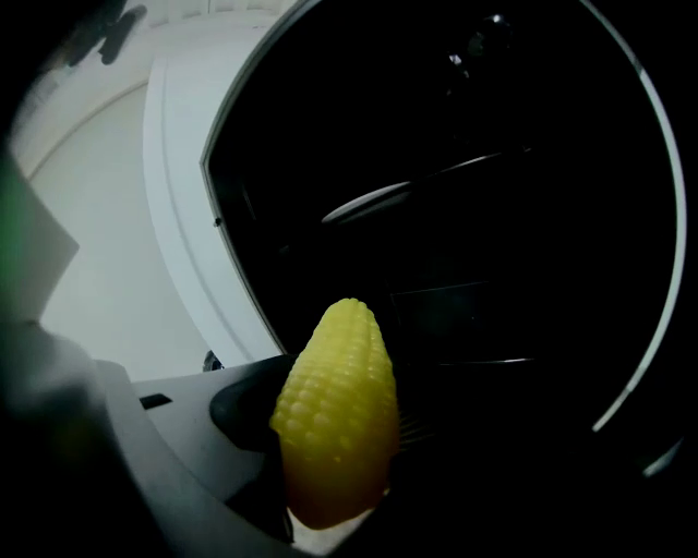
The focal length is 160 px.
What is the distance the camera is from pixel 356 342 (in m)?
0.09

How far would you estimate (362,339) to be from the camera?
0.09m

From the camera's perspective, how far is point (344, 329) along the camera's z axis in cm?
9.4

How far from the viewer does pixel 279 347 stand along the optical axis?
0.710 feet

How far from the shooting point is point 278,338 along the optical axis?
20.8 cm

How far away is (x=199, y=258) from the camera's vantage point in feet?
1.41

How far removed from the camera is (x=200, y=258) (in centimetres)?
42.8

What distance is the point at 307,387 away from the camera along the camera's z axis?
0.206 feet

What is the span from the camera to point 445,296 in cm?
36.6

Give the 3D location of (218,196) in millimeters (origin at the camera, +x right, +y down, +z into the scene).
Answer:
(-164, -101, 164)

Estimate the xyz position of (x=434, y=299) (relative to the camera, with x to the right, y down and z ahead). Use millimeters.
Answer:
(214, 57, 383)
